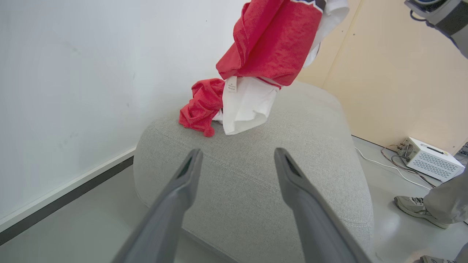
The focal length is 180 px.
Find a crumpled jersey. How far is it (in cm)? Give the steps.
Location: (199, 107)
Edge pixels: (195, 130), (210, 79)
Span in pixels = sqrt((210 - 195)^2 + (130 - 79)^2) = 53 px
Physical span ≈ 11.4 cm
Distance = focal length * physical span / span in pixels = 180 * 11.4 / 53 = 38.7 cm
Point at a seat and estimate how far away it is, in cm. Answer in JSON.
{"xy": [256, 182], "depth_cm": 34.4}
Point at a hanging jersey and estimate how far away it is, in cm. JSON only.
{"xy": [270, 48], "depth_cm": 24.7}
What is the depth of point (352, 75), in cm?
134.2
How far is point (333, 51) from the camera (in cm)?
132.7
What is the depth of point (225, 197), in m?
0.354
